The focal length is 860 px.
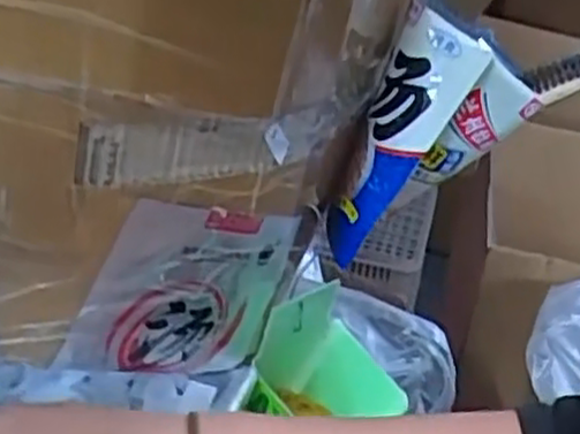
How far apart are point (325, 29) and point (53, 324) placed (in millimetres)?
207

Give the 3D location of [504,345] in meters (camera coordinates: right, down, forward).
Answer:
(0.249, 0.150, 0.980)

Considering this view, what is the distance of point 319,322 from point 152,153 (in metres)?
0.24

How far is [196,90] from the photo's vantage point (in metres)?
0.41

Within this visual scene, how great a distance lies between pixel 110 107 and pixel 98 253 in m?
0.08

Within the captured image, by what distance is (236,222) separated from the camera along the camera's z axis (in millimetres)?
470

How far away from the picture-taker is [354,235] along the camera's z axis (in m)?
0.55

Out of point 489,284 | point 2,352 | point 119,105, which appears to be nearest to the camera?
point 119,105

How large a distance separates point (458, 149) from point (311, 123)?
0.372 feet

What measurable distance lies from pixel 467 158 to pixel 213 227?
0.18 metres

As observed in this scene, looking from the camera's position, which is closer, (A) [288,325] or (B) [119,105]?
(B) [119,105]

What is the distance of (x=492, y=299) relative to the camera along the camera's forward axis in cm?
96.0

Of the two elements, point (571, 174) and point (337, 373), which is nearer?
point (337, 373)

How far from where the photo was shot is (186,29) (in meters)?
0.47

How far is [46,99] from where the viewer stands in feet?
1.24

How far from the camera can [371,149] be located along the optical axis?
0.54 meters

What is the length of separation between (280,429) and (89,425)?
3.52 inches

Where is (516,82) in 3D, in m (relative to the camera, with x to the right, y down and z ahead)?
(0.138, -0.082, 0.512)

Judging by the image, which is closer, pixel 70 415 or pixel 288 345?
pixel 70 415

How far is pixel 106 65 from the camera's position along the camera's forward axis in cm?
39.8

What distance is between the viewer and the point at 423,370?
69.3cm

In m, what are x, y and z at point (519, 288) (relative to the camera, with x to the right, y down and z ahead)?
(0.260, 0.081, 0.957)

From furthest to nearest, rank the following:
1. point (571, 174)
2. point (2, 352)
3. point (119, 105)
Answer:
point (571, 174) → point (2, 352) → point (119, 105)
